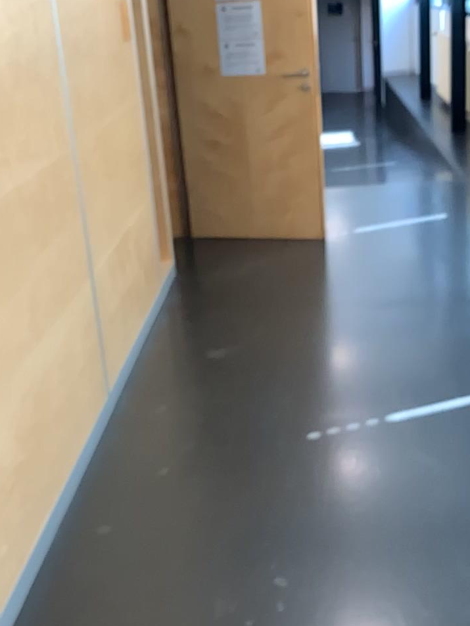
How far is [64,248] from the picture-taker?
3.84m

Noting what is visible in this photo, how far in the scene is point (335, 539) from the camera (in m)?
3.16

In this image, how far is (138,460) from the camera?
3824mm

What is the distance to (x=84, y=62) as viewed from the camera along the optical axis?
14.4ft

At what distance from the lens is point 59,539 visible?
330 centimetres

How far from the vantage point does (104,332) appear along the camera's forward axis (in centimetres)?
448

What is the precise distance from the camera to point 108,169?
15.9 feet

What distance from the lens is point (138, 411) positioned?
168 inches

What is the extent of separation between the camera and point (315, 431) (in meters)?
3.95
